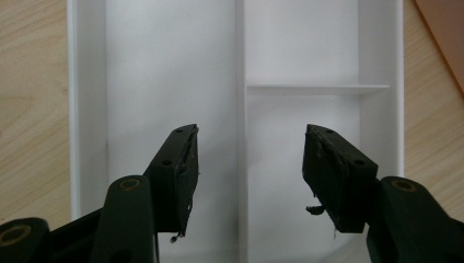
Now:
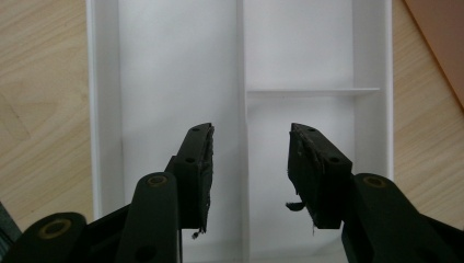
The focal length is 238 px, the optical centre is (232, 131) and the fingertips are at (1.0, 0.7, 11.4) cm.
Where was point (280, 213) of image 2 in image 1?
[286, 216]
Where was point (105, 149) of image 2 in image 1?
[86, 151]
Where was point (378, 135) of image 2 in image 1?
[387, 135]
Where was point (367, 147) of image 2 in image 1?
[374, 147]
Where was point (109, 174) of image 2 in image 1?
[91, 177]
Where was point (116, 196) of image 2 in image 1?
[98, 200]
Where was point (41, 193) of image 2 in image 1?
[14, 197]
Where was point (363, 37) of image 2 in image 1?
[370, 32]
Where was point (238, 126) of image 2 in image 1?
[237, 124]
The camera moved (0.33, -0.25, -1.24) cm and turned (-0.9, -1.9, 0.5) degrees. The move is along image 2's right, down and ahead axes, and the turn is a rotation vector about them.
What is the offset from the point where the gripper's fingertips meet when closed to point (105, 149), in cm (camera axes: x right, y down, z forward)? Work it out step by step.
Same point in image 1: (86, 151)
Lens distortion: small
With the camera's turn undone = (86, 151) rotated by (0.9, 1.9, -0.5) degrees = (97, 148)
Disparity in x = 97 - 105 = -8 px, too small to triangulate
Depth ≈ 12.5 cm
Right of the camera = (x - centre x) · depth / focal length = (105 - 232) · 12.5 / 238 = -6.7 cm
Down from the camera = (y - centre y) · depth / focal length = (149 - 131) · 12.5 / 238 = 0.9 cm
Offset = (right, down, depth) - fingertips = (-6.7, 0.9, 12.5) - (1.0, 0.7, 11.4) = (-7.7, 0.2, 1.1) cm
If I closed now, would that point be between the fingertips? no
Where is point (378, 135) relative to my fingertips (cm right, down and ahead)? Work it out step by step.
Same point in image 1: (387, 135)
Lens distortion: small
With the camera's turn undone = (387, 135) rotated by (0.9, 1.9, -0.5) degrees = (398, 130)
Disparity in x = 398 - 378 = 20 px
Pixels from centre = 398 - 232 = 166 px
Depth = (focal length · move right - pixels from centre · move ahead) / disparity = (238 · 0.33 - 166 · (-1.24)) / 20 = (78.54 - (-205.84)) / 20 = 284.38 / 20 = 14.2 cm
Right of the camera = (x - centre x) · depth / focal length = (378 - 232) · 14.2 / 238 = 8.7 cm
Down from the camera = (y - centre y) · depth / focal length = (135 - 131) · 14.2 / 238 = 0.2 cm
Offset = (right, down, depth) - fingertips = (8.7, 0.2, 14.2) - (1.0, 0.7, 11.4) = (7.7, -0.5, 2.8) cm
If I closed now, would that point be between the fingertips? no
